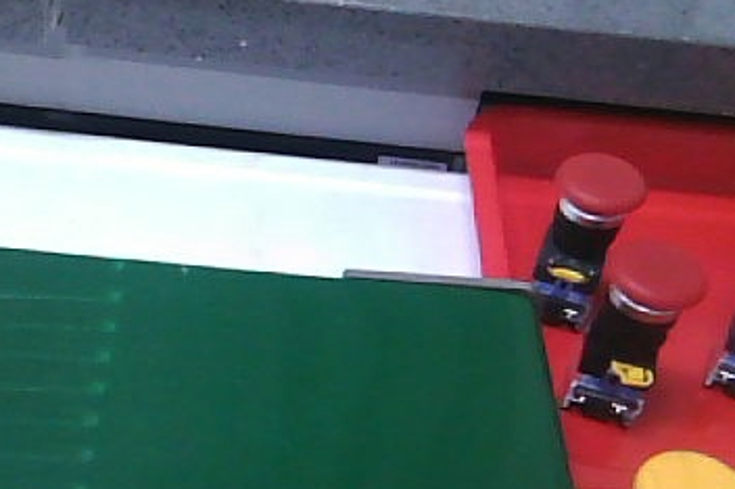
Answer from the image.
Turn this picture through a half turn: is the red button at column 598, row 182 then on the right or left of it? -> Left
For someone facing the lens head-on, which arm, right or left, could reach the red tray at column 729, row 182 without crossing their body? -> Left
